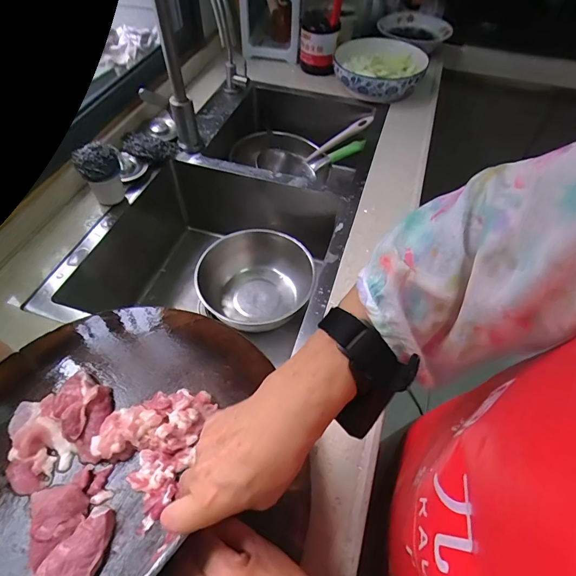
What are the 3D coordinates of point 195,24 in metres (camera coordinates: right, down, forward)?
(-0.235, -0.673, 0.961)

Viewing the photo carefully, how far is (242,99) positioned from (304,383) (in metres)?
0.906

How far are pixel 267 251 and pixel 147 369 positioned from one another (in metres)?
0.420

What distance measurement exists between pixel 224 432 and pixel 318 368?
85 millimetres

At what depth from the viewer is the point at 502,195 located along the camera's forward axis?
9.26 inches

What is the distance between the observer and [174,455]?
1.217ft

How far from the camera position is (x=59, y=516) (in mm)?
330

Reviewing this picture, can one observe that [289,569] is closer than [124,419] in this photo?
Yes

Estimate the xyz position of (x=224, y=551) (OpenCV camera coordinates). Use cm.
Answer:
(-4.8, 20.1, 28.7)

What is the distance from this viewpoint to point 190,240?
86.4cm

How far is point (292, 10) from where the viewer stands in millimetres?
1040

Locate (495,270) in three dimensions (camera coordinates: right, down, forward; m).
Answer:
(0.123, -0.010, 0.224)

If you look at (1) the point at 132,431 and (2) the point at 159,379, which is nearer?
(1) the point at 132,431

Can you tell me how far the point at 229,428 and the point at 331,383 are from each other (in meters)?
0.084

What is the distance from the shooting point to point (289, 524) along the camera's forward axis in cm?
34.8

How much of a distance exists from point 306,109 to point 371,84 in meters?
0.215

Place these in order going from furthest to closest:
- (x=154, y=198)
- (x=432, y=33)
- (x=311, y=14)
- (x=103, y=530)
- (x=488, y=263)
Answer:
(x=432, y=33), (x=311, y=14), (x=154, y=198), (x=103, y=530), (x=488, y=263)

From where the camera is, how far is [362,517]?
39.1cm

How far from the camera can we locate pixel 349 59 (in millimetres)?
1017

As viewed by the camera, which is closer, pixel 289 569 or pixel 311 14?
pixel 289 569

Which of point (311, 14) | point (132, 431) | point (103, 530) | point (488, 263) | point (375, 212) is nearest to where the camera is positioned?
point (488, 263)

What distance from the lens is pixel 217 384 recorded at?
428 mm

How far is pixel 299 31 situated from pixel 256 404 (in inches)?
43.82
